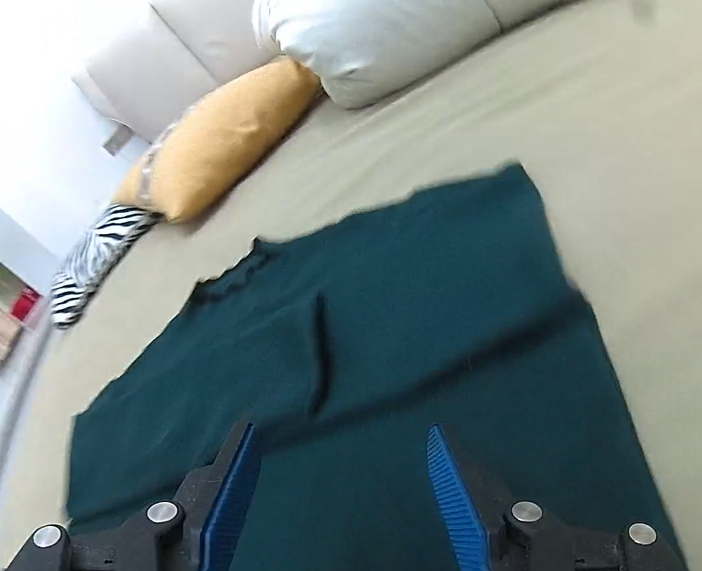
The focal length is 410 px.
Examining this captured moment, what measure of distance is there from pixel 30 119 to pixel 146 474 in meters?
2.481

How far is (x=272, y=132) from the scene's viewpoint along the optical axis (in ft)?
2.240

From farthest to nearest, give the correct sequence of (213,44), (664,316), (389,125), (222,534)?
(213,44) > (389,125) > (664,316) > (222,534)

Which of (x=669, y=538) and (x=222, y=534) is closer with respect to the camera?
(x=222, y=534)

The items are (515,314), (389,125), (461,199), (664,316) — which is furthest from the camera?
(389,125)

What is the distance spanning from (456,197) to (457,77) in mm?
243

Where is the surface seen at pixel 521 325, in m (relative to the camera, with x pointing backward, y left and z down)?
(-0.200, -0.089, 0.019)

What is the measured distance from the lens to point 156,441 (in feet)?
1.006

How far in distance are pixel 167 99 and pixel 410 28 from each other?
5.788 feet

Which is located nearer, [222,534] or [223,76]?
[222,534]

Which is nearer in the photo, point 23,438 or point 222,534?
point 222,534

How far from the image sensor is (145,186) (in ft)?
2.130

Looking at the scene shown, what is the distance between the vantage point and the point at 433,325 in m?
0.233

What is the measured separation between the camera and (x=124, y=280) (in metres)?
0.692

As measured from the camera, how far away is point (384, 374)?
22.9cm

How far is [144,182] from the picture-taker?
0.654 meters

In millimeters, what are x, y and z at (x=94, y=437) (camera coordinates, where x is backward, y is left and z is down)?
(-374, 291, 164)

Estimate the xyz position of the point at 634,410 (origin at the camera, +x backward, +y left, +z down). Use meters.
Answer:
(-0.143, -0.126, 0.051)

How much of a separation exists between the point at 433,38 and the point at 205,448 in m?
0.515

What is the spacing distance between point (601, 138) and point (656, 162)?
0.175ft

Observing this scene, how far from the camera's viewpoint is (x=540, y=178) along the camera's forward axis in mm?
267

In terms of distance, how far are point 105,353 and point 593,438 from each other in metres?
0.609

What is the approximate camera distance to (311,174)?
486 mm
